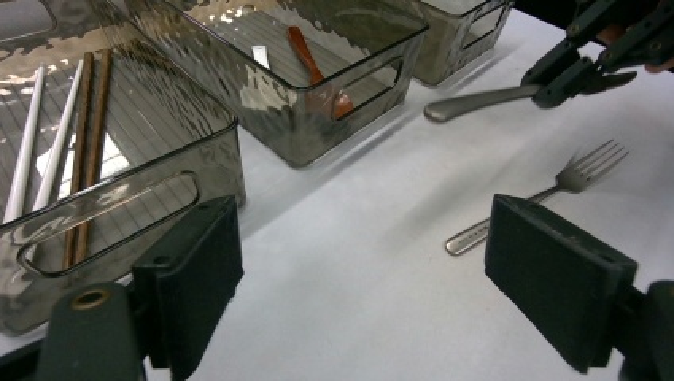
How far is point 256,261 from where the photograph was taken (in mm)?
223

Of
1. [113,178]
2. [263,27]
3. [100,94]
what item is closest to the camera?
[113,178]

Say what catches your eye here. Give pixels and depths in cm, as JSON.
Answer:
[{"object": "fork", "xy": [547, 191], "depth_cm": 28.8}, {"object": "held utensil", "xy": [479, 103], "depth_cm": 22.1}]

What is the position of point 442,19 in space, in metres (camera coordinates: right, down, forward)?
(0.098, -0.155, 0.311)

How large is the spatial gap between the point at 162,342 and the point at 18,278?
0.468ft

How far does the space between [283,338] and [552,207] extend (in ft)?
0.76

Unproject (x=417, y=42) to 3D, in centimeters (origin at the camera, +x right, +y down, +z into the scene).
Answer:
(6.8, -12.4, 28.6)

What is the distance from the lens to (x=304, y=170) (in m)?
0.28

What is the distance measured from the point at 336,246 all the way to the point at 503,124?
22.2 centimetres

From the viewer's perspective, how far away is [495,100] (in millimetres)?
228

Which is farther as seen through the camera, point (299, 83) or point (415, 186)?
point (299, 83)

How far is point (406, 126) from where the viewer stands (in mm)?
322

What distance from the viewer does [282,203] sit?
0.829ft

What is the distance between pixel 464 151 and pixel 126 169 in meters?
0.28

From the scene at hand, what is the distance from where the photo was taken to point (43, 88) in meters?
0.30

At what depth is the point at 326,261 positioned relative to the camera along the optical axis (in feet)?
0.75

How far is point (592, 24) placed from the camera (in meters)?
0.23

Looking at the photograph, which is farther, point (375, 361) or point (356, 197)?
point (356, 197)
